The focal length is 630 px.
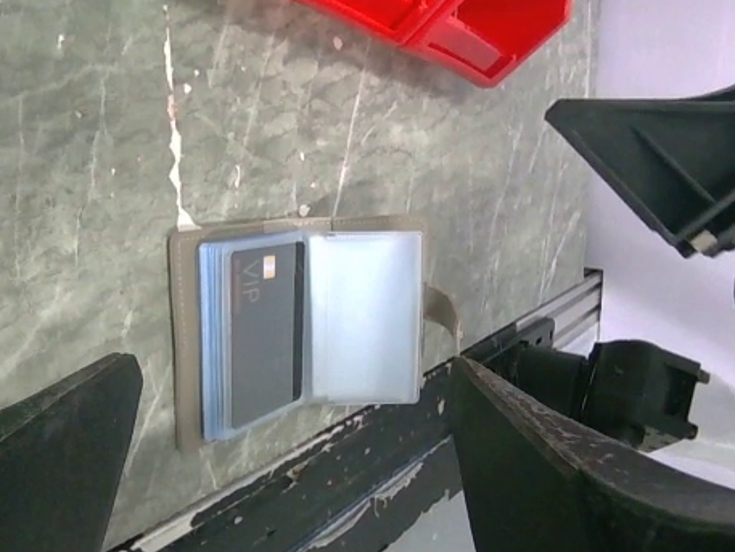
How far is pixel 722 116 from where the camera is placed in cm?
28.2

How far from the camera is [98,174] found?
0.24m

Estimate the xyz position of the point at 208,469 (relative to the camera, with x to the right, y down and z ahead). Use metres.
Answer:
(-0.079, 0.096, 0.305)

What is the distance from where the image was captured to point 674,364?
1.686 ft

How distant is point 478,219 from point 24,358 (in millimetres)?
377

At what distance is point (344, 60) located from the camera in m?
0.36

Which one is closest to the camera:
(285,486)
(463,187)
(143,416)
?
(143,416)

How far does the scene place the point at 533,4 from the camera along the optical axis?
0.42 metres

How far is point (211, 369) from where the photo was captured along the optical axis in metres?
0.29

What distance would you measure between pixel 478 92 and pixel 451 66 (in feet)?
0.34

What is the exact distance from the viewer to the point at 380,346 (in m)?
0.34

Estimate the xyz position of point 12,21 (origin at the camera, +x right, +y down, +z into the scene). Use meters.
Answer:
(-0.121, -0.087, 0.206)

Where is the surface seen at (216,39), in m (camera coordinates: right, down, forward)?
(-0.068, -0.106, 0.279)

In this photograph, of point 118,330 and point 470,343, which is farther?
point 470,343

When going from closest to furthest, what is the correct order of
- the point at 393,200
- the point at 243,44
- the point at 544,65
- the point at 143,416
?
the point at 143,416, the point at 243,44, the point at 393,200, the point at 544,65

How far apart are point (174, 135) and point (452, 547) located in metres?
0.44

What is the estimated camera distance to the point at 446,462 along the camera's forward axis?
1.689ft

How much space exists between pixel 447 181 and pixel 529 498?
38.7cm

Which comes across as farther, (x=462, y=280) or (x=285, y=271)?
(x=462, y=280)

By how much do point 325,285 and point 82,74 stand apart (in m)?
0.16

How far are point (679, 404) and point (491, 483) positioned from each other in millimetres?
444

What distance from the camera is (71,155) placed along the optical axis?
0.23 metres

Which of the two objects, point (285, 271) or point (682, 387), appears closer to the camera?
point (285, 271)
